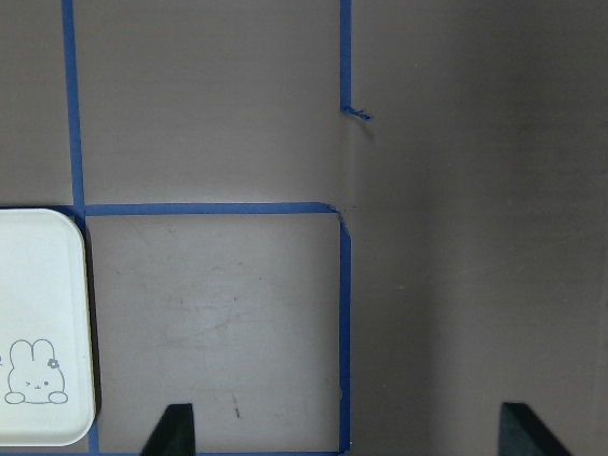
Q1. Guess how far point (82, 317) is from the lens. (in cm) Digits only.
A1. 46.6

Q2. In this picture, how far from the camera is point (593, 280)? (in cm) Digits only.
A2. 45.6

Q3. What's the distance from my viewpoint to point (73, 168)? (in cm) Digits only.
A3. 45.3

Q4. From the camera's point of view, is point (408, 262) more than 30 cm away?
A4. Yes

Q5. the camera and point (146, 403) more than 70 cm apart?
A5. No

